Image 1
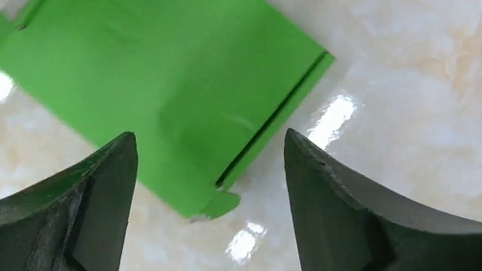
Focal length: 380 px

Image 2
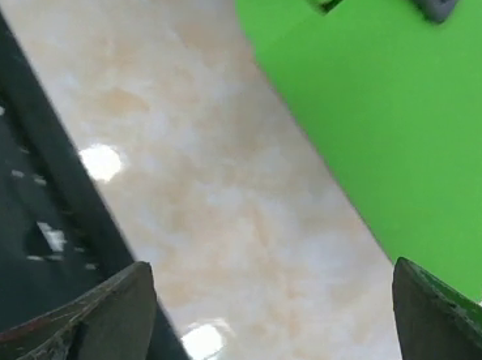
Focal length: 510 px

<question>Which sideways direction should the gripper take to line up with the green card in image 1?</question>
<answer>left</answer>
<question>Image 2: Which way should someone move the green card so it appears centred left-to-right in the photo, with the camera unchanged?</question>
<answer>left</answer>
